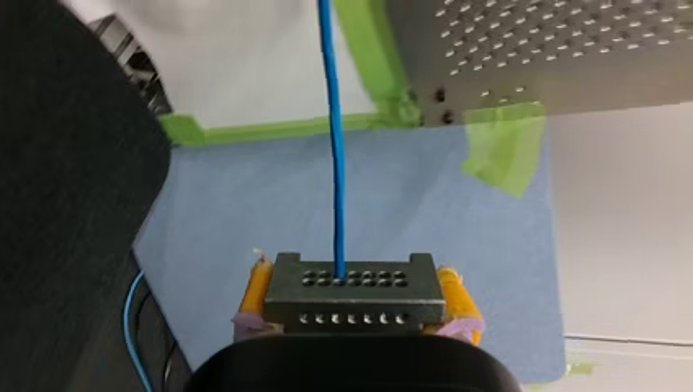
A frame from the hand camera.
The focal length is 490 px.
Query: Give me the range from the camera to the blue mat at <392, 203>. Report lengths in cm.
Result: 69.3
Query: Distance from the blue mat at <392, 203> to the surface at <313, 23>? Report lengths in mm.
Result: 311
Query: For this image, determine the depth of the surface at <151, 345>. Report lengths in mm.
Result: 851
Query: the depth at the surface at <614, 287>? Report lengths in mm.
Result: 757
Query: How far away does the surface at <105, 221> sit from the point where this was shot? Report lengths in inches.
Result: 23.0
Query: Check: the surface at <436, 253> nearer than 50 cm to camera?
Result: No
